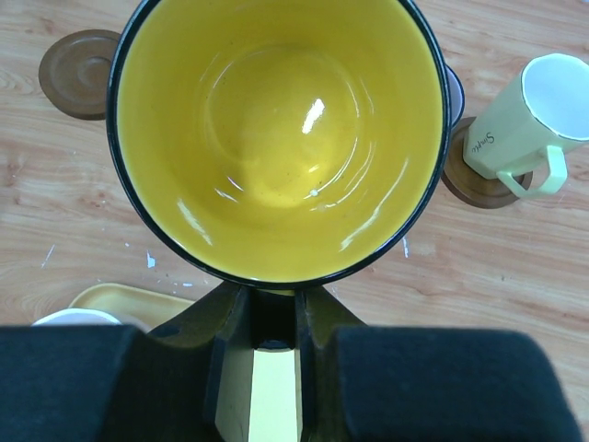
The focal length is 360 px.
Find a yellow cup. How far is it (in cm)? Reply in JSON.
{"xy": [276, 138], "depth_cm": 13.0}
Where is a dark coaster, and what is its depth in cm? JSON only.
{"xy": [474, 182], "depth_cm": 38.7}
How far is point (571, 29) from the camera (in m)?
0.484
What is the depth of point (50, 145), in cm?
36.3
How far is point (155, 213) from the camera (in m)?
0.100
